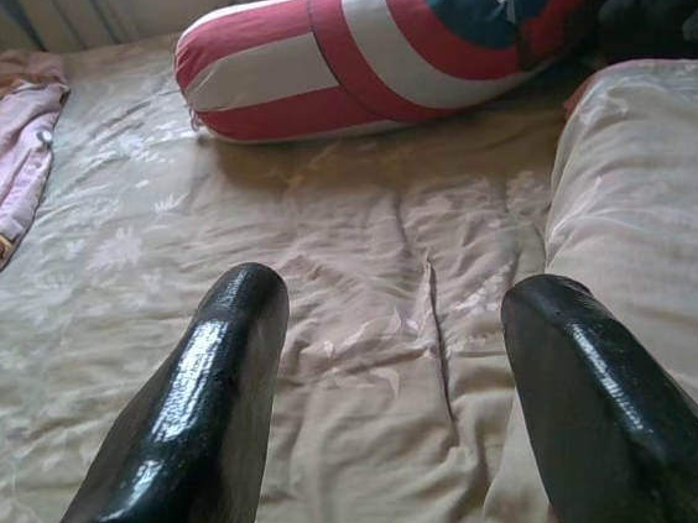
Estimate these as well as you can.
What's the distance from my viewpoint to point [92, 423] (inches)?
18.7 in
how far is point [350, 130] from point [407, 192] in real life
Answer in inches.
6.1 in
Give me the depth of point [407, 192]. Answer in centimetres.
67.1 cm
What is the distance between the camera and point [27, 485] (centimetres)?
43.7 cm
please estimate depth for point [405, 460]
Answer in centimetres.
39.4 cm
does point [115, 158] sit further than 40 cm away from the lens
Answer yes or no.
Yes
